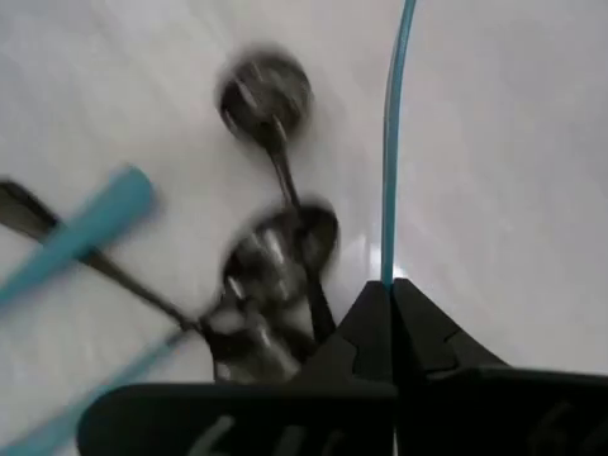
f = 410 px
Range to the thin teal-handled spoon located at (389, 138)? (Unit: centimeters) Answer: 17.6 cm
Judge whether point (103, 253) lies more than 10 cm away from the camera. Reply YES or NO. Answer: YES
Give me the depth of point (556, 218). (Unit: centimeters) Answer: 16.2 cm
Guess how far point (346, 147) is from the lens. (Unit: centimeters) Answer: 17.7 cm
